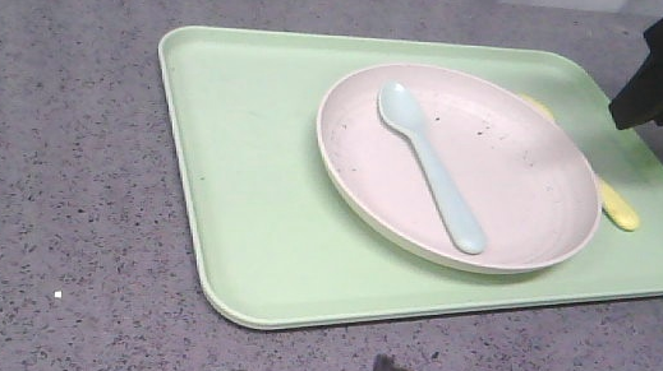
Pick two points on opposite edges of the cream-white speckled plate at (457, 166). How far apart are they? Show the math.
Actual size ~ 19.4 cm
Edge pixels: (320, 106), (593, 234)
Apparent size = sqrt((593 - 320)**2 + (234 - 106)**2) = 302 px
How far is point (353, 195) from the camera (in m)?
0.37
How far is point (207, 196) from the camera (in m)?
0.38
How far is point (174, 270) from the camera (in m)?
0.34
